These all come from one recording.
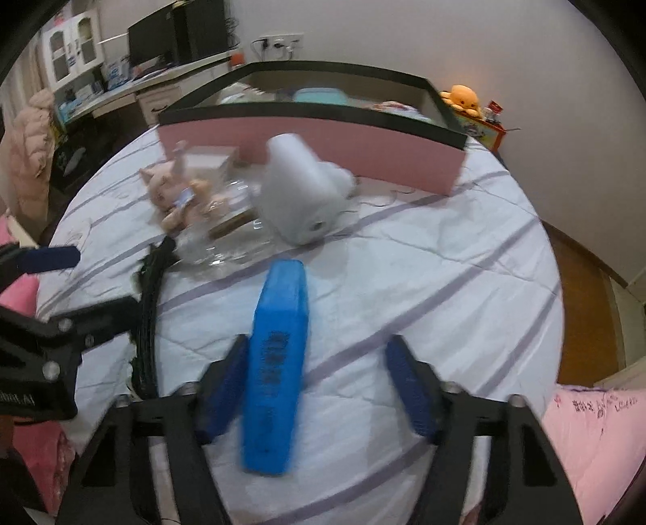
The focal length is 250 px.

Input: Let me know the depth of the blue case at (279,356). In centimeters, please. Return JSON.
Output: {"answer_cm": 9.7}
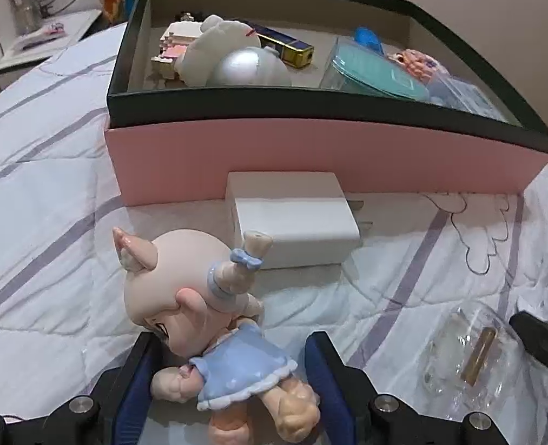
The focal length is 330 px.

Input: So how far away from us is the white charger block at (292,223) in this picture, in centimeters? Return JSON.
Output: {"answer_cm": 12.9}
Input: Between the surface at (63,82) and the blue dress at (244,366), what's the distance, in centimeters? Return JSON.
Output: {"answer_cm": 23.1}
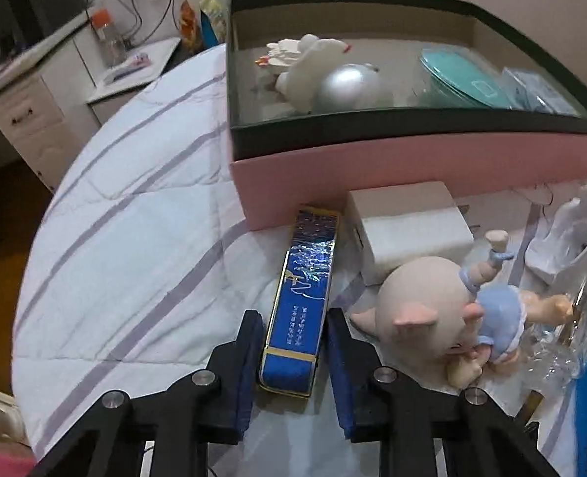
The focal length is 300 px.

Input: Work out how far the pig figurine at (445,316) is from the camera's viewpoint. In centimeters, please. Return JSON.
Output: {"answer_cm": 8.5}
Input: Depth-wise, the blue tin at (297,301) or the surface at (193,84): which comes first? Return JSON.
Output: {"answer": "blue tin at (297,301)"}
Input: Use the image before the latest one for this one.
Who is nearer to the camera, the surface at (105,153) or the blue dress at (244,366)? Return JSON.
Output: {"answer": "blue dress at (244,366)"}
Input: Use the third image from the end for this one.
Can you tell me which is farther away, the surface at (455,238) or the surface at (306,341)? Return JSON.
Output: {"answer": "surface at (455,238)"}
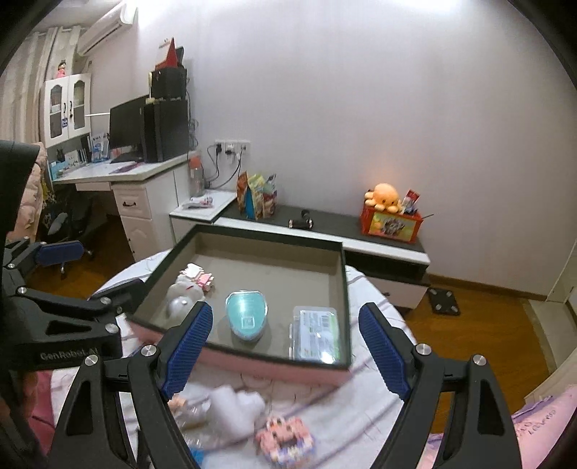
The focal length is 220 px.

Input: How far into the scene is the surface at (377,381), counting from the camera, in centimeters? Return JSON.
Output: {"answer_cm": 22.3}
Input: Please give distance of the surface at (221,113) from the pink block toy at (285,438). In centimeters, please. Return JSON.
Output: {"answer_cm": 147.7}
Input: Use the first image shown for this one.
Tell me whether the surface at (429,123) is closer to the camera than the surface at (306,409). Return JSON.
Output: {"answer": false}
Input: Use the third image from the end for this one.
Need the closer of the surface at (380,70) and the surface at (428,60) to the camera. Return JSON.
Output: {"answer": "surface at (380,70)"}
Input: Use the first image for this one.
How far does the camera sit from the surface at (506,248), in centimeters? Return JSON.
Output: {"answer_cm": 15.2}
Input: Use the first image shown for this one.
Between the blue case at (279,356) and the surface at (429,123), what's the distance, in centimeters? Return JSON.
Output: {"answer_cm": 17.6}
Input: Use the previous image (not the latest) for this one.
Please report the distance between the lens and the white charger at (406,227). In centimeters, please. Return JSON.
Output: {"answer_cm": 11.8}
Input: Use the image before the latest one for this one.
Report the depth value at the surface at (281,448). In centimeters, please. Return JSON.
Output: {"answer_cm": 9.2}
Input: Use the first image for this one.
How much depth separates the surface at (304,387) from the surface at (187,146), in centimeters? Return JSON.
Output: {"answer_cm": 8.5}
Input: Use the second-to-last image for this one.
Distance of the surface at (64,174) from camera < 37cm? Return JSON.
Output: {"answer": false}
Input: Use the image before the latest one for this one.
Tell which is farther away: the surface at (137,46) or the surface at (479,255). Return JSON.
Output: {"answer": "surface at (137,46)"}
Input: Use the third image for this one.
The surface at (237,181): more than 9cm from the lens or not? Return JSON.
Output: {"answer": true}
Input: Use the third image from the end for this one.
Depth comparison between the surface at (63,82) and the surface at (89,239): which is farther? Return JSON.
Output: {"answer": "surface at (63,82)"}
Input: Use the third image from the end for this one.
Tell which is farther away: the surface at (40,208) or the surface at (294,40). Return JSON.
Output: {"answer": "surface at (294,40)"}
